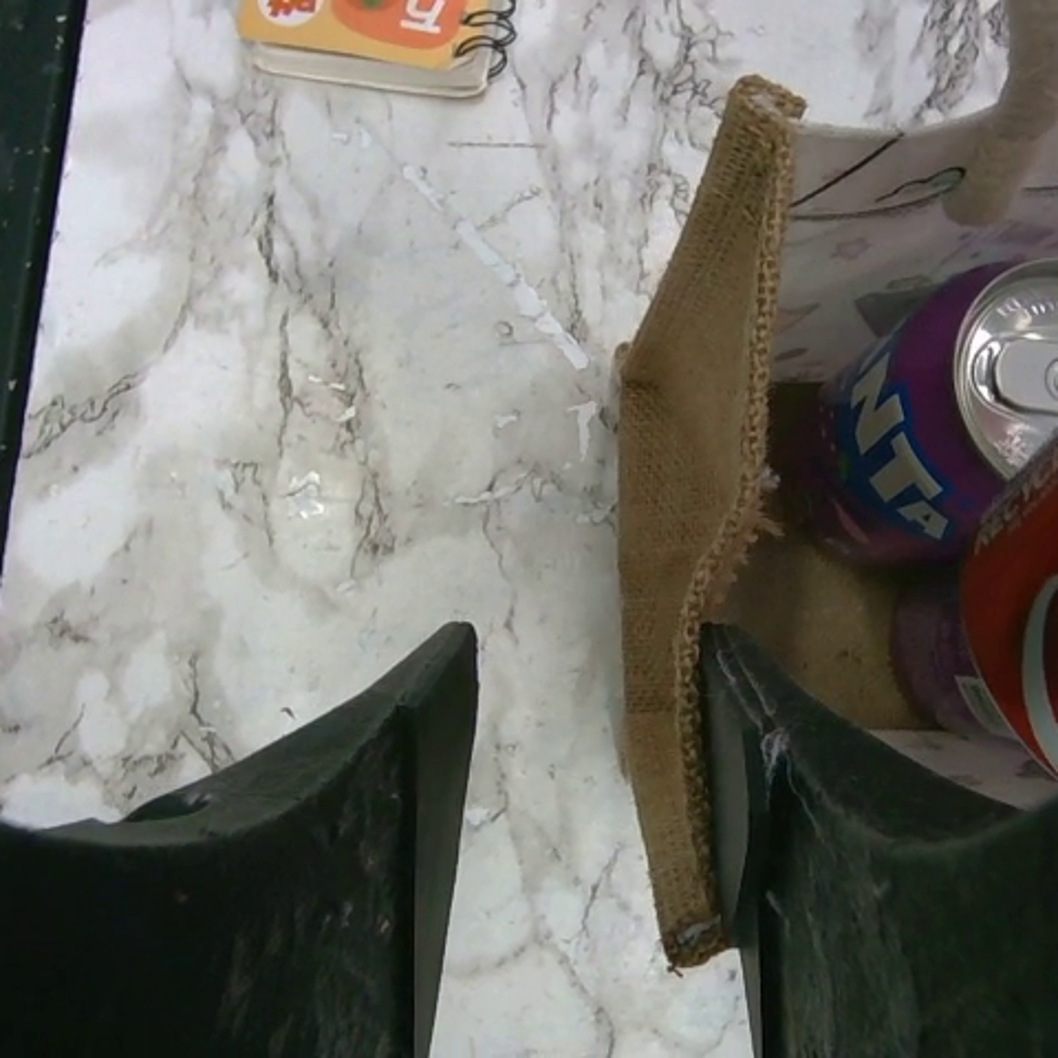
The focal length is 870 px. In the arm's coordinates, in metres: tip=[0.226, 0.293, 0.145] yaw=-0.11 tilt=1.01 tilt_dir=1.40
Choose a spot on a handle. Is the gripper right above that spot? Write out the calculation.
Handle: at (1045, 100)
Where the gripper would land: (557, 640)
Offset right in the picture ≈ 0.069 m
Offset up in the picture ≈ 0.083 m
Picture right, in the arm's axes = (cos(yaw), sin(yaw)) = (cos(-0.11), sin(-0.11)) = (0.994, -0.110)
Picture up, in the arm's axes = (-sin(yaw), cos(yaw)) = (0.110, 0.994)
Move = offset right × picture right + offset up × picture up = 0.069 × (0.994, -0.110) + 0.083 × (0.110, 0.994) = (0.078, 0.075) m
New position = tip + move = (0.226, 0.293) + (0.078, 0.075) = (0.304, 0.368) m
Distance to move = √(0.078² + 0.075²) = 0.108 m
Lined up (within 0.02 m)? 0.108 ≥ 0.02, so no
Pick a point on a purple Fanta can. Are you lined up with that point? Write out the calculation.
Purple Fanta can: at (937, 417)
Where the gripper would land: (557, 640)
Offset right in the picture ≈ 0.074 m
Offset up in the picture ≈ 0.045 m
Picture right, in the arm's axes = (cos(yaw), sin(yaw)) = (cos(-0.11), sin(-0.11)) = (0.994, -0.110)
Picture up, in the arm's axes = (-sin(yaw), cos(yaw)) = (0.110, 0.994)
Move = offset right × picture right + offset up × picture up = 0.074 × (0.994, -0.110) + 0.045 × (0.110, 0.994) = (0.079, 0.037) m
New position = tip + move = (0.226, 0.293) + (0.079, 0.037) = (0.305, 0.330) m
Distance to move = √(0.079² + 0.037²) = 0.087 m
Lined up (within 0.02 m)? 0.087 ≥ 0.02, so no
